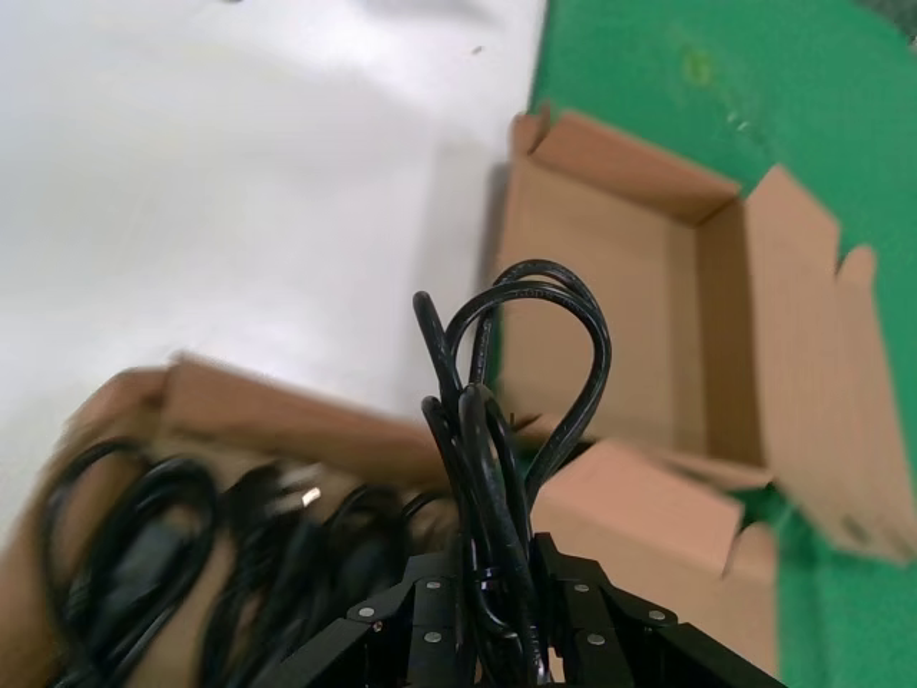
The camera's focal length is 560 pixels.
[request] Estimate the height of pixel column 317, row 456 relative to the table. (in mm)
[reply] About 17 mm
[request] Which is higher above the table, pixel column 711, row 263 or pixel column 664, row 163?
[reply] Pixel column 664, row 163
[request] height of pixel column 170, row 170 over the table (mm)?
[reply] About 0 mm
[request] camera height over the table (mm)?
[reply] About 339 mm
